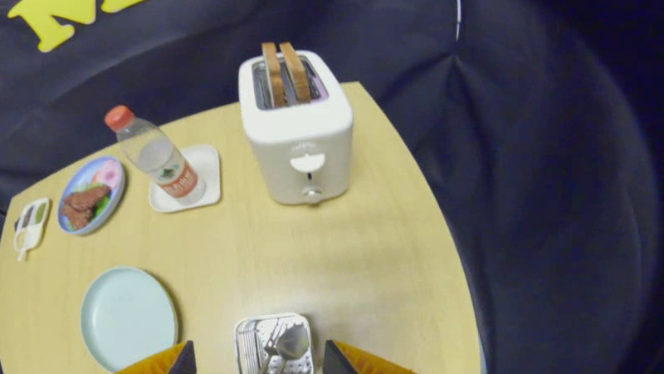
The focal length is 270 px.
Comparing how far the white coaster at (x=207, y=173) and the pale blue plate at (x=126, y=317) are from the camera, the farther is the white coaster.
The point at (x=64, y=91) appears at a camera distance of 37cm.
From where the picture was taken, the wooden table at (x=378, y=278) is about 33cm away.
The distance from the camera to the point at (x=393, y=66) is 66cm.
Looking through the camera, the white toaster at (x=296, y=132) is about 27cm away.
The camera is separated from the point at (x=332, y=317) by 29cm.
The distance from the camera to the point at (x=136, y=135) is 24cm.
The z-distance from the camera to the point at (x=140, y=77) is 47cm.
